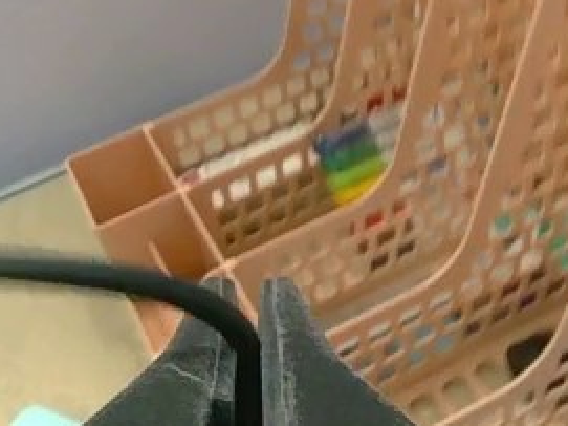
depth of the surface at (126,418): 3 inches
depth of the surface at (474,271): 21 inches
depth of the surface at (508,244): 21 inches
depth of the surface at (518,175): 19 inches
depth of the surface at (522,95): 18 inches
